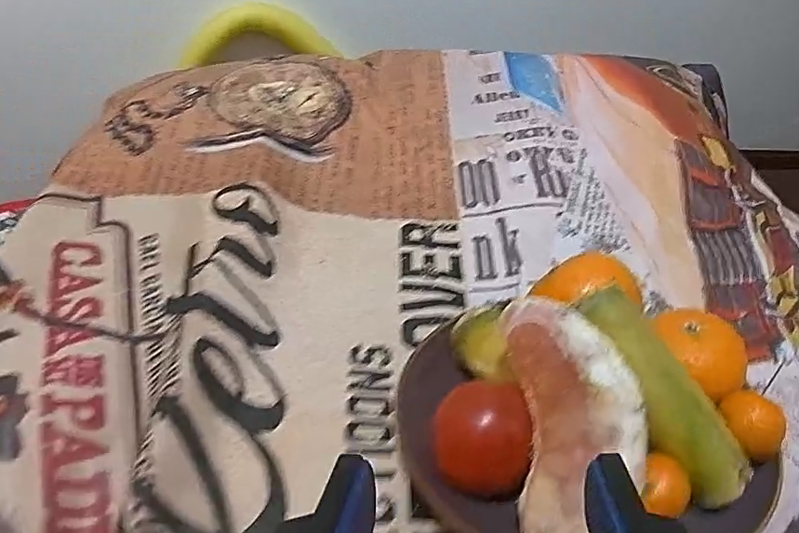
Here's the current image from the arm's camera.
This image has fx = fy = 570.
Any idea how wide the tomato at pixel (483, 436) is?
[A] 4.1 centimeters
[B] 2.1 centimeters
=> [A] 4.1 centimeters
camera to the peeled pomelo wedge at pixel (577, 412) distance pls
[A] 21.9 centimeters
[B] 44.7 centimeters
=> [A] 21.9 centimeters
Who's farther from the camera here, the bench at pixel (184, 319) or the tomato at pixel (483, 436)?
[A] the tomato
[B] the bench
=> [B] the bench
